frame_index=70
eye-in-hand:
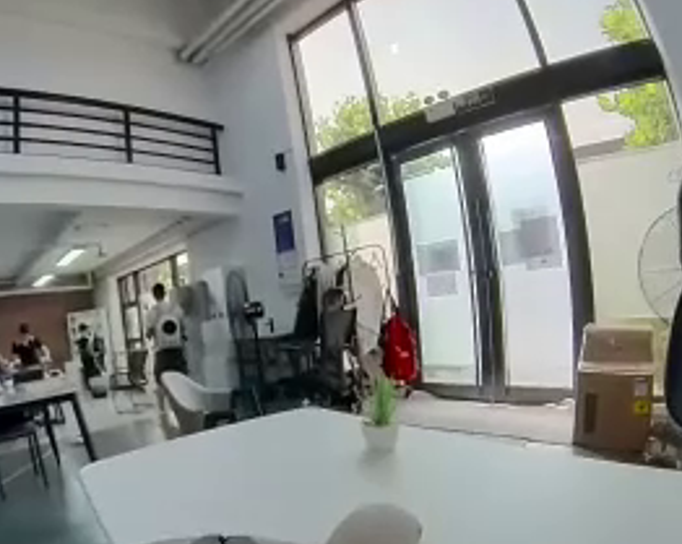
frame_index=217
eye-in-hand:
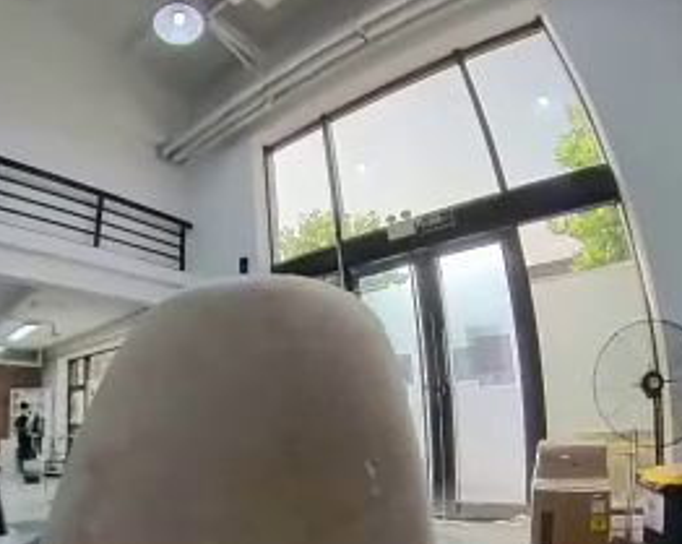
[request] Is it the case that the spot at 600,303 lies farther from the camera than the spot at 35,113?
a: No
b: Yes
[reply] a: No
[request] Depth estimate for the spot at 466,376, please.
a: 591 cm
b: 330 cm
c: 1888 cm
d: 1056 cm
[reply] b: 330 cm
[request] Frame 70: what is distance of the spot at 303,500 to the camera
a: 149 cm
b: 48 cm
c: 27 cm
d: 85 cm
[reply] b: 48 cm
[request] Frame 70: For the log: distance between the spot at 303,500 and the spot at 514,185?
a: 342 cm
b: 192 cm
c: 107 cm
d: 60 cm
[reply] a: 342 cm
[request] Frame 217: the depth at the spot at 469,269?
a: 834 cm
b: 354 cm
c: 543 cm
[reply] b: 354 cm
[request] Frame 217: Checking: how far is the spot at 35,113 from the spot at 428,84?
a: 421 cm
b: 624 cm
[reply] a: 421 cm
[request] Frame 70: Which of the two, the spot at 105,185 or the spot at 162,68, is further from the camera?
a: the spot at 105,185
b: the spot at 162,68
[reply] b: the spot at 162,68
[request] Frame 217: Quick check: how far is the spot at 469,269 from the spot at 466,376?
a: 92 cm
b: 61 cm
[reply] a: 92 cm
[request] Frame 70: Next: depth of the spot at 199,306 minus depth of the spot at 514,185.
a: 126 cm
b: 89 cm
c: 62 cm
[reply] a: 126 cm
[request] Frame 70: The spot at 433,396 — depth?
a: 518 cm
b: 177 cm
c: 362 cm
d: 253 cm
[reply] c: 362 cm
